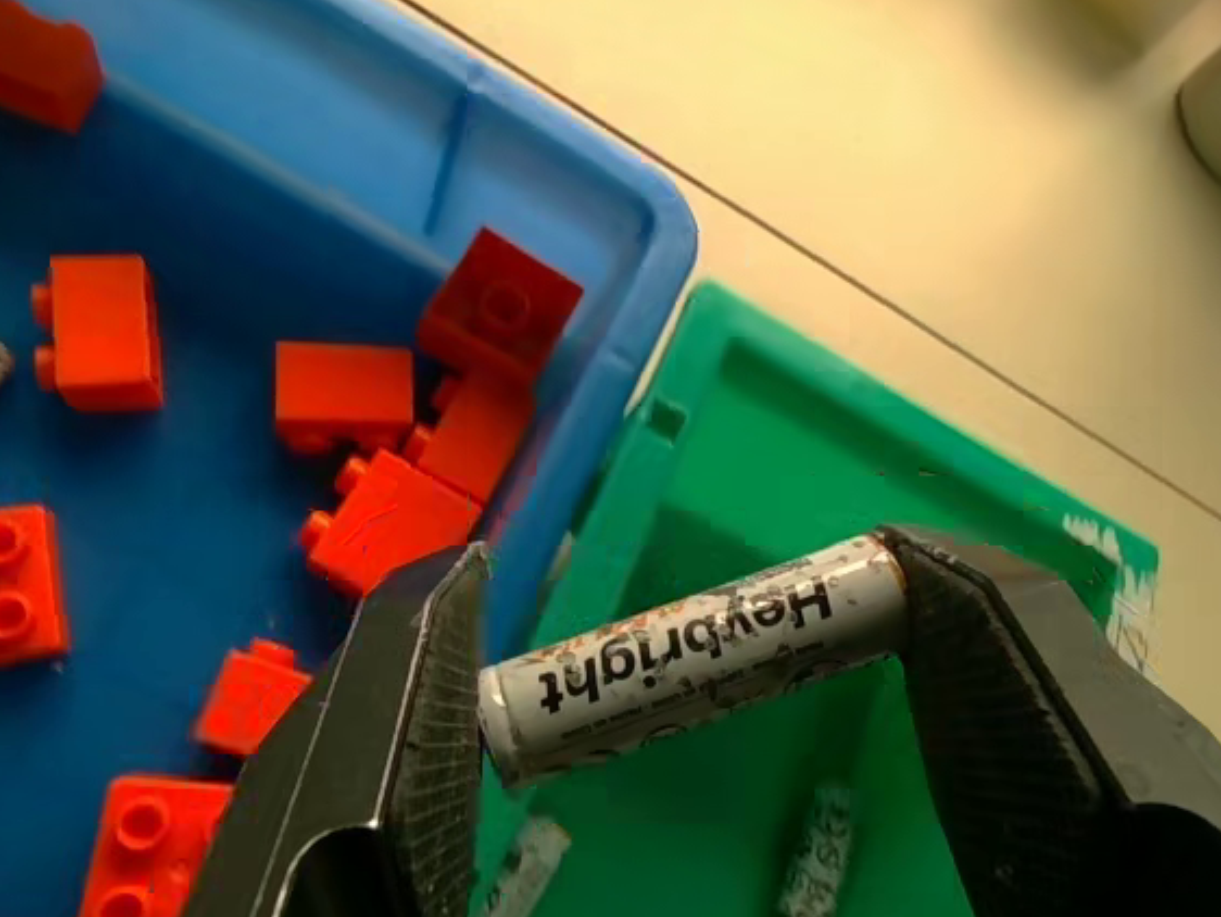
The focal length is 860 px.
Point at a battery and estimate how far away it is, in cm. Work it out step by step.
Position in the image: (622, 685)
Edges: (673, 602), (714, 718)
Apparent size = √((714 - 673)² + (718 - 602)²) = 123 px
Actual size ≈ 1.4 cm
Distance = focal length · actual size / apparent size = 860 · 1.4 / 123 = 9.8 cm
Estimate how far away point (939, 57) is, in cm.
32.9
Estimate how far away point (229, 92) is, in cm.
19.4
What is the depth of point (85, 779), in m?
0.169
